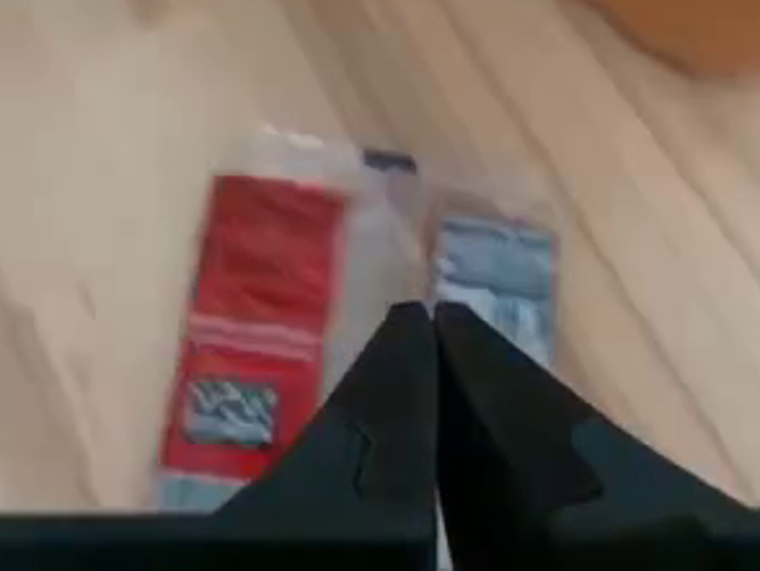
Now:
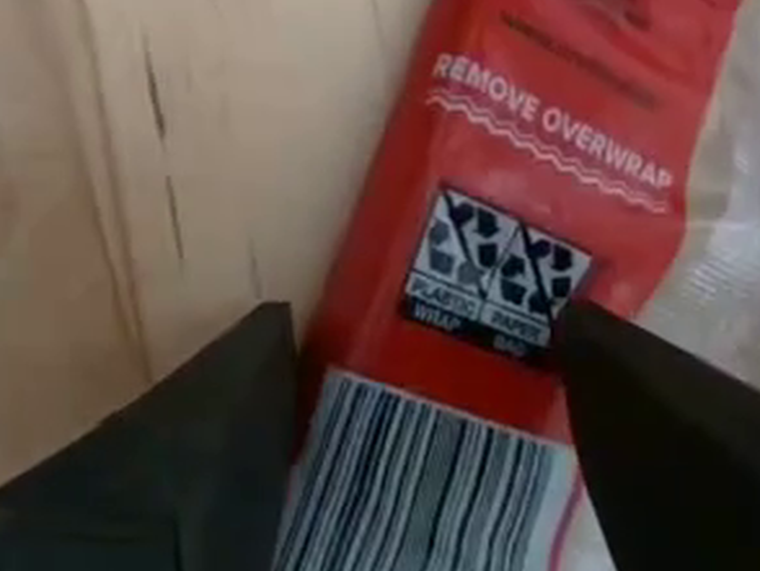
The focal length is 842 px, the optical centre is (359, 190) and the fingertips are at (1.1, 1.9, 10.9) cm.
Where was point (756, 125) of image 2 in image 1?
[362, 299]
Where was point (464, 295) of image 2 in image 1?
[218, 425]
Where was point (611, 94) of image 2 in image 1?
[275, 308]
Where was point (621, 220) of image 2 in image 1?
[291, 369]
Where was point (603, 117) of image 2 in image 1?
[274, 321]
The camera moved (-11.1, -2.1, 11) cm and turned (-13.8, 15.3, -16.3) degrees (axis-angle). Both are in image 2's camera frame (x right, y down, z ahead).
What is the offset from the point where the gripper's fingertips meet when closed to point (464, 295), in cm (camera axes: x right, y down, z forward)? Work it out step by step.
In image 1: (218, 425)
Lens distortion: small
Without the rotation = (218, 425) rotated by (13.8, -15.3, 16.3) degrees = (-56, 145)
Shift in x = -56 - 464 = -520 px
Pixels from centre = -56 - 359 = -415 px
Depth = (focal length * move right - pixels from centre * move ahead) / shift = (842 * (-11.1) - (-415) * 11) / (-520) = (-9346.2 - (-4565)) / (-520) = -4781.2 / (-520) = 9.2 cm
Right of the camera = (x - centre x) * depth / focal length = (464 - 359) * 9.2 / 842 = 1.1 cm
Down from the camera = (y - centre y) * depth / focal length = (295 - 190) * 9.2 / 842 = 1.1 cm
Offset = (right, down, depth) - fingertips = (1.1, 1.1, 9.2) - (1.1, 1.9, 10.9) = (0.0, -0.8, -1.7) cm
Between the fingers? maybe
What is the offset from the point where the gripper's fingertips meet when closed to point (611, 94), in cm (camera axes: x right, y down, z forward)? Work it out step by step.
In image 1: (275, 308)
Lens distortion: small
Without the rotation = (275, 308) rotated by (13.8, -15.3, 16.3) degrees = (35, 43)
Shift in x = 35 - 611 = -576 px
Pixels from centre = 35 - 359 = -324 px
Depth = (focal length * move right - pixels from centre * move ahead) / shift = (842 * (-11.1) - (-324) * 11) / (-576) = (-9346.2 - (-3564)) / (-576) = -5782.2 / (-576) = 10.0 cm
Right of the camera = (x - centre x) * depth / focal length = (611 - 359) * 10.0 / 842 = 3.0 cm
Down from the camera = (y - centre y) * depth / focal length = (94 - 190) * 10.0 / 842 = -1.1 cm
Offset = (right, down, depth) - fingertips = (3.0, -1.1, 10.0) - (1.1, 1.9, 10.9) = (1.9, -3.0, -0.9) cm
Between the fingers? no
